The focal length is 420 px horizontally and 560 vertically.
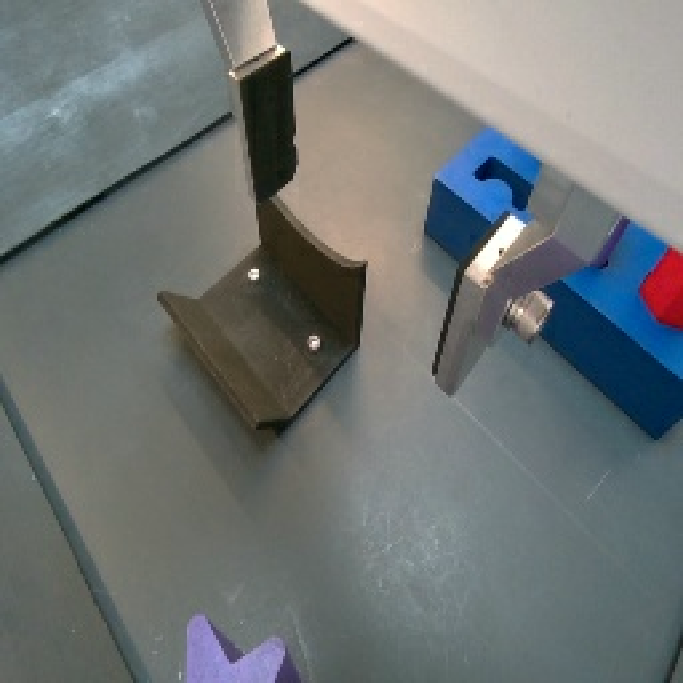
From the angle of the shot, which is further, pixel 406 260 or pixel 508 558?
pixel 406 260

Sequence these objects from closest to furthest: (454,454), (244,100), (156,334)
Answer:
(244,100) → (454,454) → (156,334)

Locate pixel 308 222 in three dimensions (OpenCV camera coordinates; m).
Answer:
(-0.025, -0.087, 0.407)

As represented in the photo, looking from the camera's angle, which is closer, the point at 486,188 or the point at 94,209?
the point at 486,188

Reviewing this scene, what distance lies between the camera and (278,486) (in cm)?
29.3

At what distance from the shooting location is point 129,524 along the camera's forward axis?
280 millimetres

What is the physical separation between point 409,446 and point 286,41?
1.350 feet

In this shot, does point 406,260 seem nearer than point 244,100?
No

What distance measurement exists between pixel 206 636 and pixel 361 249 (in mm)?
309

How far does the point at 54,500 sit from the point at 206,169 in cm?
27.6

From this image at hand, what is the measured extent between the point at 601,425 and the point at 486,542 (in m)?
0.121

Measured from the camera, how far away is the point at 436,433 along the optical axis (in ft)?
1.020

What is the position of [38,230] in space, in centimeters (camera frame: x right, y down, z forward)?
(-28.0, -7.9, 39.1)

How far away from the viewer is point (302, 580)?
266mm

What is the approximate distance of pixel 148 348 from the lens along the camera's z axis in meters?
0.342

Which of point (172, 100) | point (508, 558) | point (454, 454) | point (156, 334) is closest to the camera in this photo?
point (508, 558)

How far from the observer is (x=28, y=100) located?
38.5cm

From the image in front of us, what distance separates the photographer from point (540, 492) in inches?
11.48

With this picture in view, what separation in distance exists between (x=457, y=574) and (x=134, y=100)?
17.59 inches

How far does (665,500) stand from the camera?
28.9 cm

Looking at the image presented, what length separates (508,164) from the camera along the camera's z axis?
372 millimetres

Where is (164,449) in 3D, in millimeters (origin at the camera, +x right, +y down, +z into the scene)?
(-124, 60, 304)
